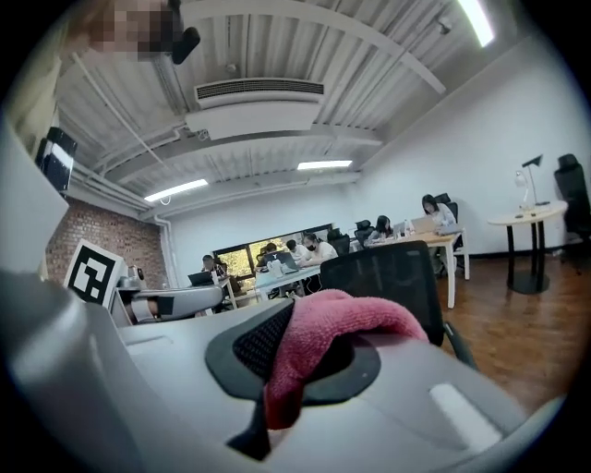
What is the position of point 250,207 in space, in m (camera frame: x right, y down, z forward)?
(-1.202, -0.652, 3.458)

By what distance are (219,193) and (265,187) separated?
3.250ft

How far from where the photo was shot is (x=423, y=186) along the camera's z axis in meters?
1.98

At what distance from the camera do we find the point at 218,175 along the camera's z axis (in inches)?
109.49

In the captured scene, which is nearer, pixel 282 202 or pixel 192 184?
pixel 192 184

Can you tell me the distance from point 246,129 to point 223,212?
2.31 metres

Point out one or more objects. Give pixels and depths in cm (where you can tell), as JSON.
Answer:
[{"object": "backrest", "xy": [388, 272], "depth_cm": 48.7}, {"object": "cloth", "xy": [323, 337]}]

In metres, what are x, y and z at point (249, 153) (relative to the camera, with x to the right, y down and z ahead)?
(-0.918, -1.524, 2.406)

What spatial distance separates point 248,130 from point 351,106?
1.69m

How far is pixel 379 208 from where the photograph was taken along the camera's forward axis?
316.2 cm

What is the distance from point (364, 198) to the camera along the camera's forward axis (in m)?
3.56

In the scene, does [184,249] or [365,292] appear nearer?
[365,292]

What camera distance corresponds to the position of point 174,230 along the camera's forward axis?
2870 millimetres

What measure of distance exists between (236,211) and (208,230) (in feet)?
2.88

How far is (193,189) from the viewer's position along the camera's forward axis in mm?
2546

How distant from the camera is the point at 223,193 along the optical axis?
266.5 cm

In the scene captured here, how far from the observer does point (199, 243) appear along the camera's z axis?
306.6 cm

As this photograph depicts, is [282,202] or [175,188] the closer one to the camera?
[175,188]
